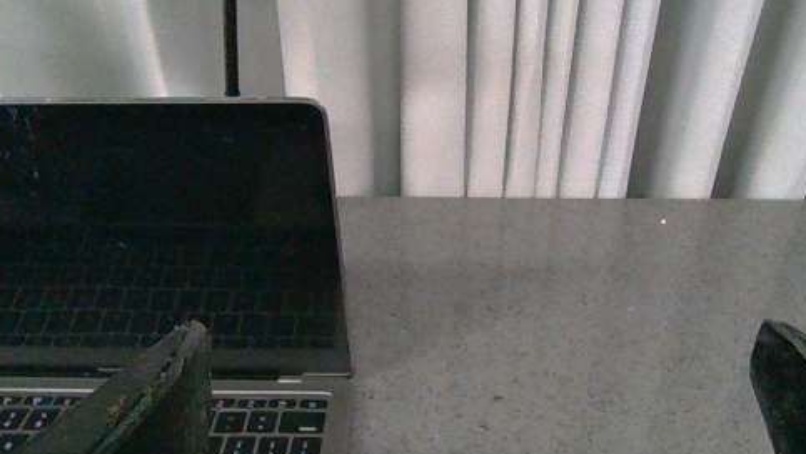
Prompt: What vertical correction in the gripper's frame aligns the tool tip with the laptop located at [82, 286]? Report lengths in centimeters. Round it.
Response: 17 centimeters down.

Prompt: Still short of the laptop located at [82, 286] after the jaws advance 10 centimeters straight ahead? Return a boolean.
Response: true

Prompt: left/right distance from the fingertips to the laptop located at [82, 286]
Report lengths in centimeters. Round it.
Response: 20 centimeters to the left.

